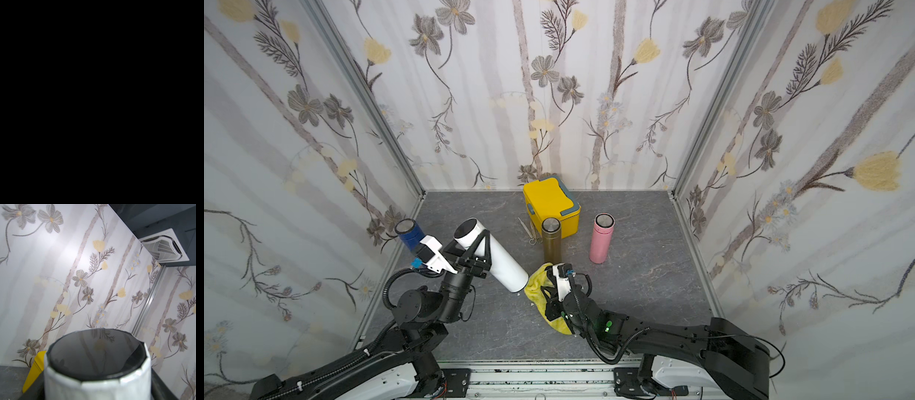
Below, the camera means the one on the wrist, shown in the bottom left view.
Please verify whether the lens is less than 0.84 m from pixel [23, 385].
Yes

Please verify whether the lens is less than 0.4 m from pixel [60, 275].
No

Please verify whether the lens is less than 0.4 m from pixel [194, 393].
No

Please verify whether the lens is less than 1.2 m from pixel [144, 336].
Yes

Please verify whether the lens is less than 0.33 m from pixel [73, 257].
No

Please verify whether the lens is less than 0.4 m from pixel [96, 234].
No

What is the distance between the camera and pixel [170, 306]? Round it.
0.80 m

